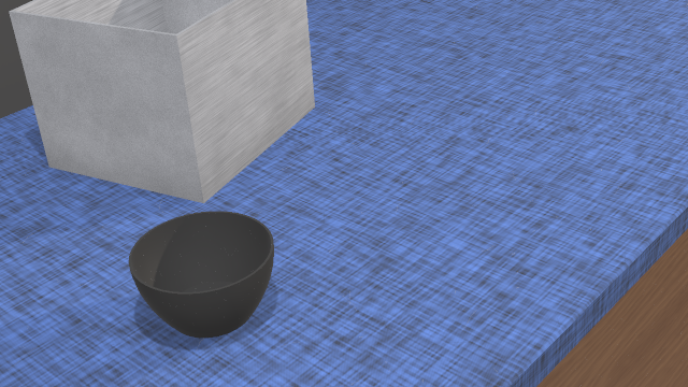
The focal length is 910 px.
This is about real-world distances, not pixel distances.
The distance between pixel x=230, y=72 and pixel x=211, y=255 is 18.4 cm.
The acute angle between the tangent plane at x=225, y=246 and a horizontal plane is 69°.
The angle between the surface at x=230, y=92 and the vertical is 0°.
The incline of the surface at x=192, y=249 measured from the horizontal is 69°.
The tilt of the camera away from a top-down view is 59°.
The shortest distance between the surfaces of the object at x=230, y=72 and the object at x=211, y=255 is 10.3 cm.
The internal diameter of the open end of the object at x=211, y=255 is 9.7 cm.
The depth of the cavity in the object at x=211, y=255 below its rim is 5.0 cm.
